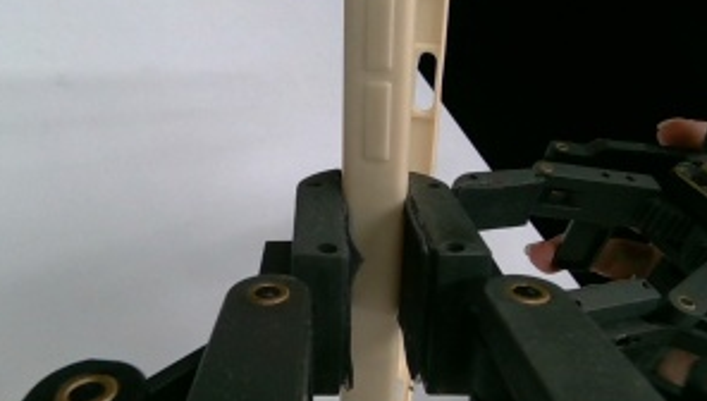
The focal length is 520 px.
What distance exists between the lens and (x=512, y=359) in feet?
0.214

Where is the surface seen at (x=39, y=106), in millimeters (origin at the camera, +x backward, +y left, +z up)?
(-241, 150, 45)

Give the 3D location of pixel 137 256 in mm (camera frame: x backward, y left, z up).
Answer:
(-231, 99, -26)

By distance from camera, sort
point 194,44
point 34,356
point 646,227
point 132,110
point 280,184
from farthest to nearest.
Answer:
point 194,44
point 280,184
point 132,110
point 646,227
point 34,356

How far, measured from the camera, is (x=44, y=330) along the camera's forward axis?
18.7 centimetres

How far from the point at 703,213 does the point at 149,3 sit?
33.4 centimetres

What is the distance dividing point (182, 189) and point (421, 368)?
213mm

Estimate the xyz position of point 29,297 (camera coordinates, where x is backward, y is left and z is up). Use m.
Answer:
(-0.190, 0.123, -0.037)

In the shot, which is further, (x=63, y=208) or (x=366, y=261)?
(x=63, y=208)

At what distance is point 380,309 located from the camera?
10.5 cm

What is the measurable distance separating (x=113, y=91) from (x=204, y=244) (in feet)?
0.327

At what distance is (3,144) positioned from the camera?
0.218m

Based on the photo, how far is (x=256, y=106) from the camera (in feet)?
1.174

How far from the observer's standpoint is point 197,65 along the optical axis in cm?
33.8

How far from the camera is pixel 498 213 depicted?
0.199 meters

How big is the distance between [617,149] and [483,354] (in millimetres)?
175

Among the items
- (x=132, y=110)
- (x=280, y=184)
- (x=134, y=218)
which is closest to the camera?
(x=134, y=218)

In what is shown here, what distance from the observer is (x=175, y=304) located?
0.755 ft

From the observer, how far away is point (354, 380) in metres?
0.111

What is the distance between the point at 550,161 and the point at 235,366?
0.623 ft

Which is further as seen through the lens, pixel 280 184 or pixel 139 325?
pixel 280 184

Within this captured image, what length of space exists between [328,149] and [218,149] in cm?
10.1

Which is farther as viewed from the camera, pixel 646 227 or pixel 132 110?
pixel 132 110
